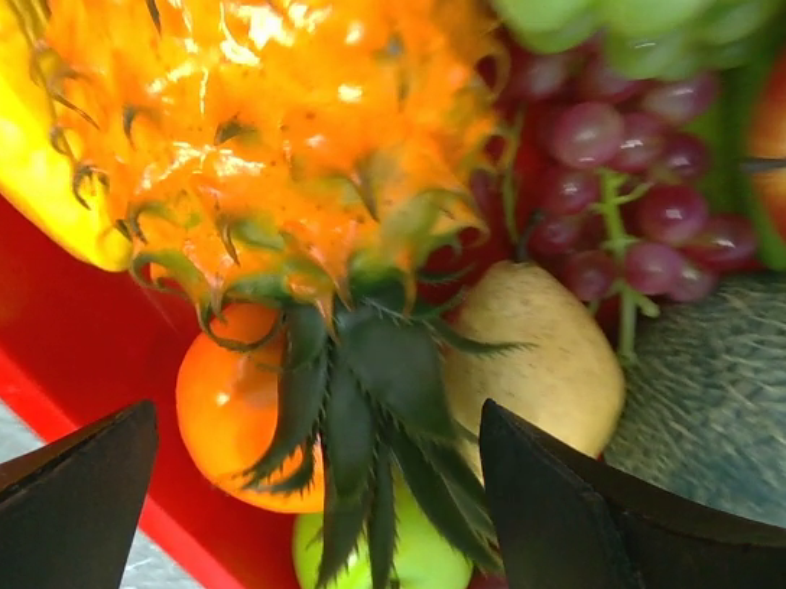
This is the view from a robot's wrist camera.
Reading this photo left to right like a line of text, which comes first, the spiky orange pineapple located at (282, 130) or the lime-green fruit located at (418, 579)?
the spiky orange pineapple
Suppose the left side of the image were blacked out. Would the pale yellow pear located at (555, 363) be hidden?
no
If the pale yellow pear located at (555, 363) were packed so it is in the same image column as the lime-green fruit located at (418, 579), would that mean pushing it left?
yes
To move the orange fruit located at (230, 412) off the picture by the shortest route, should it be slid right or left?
left
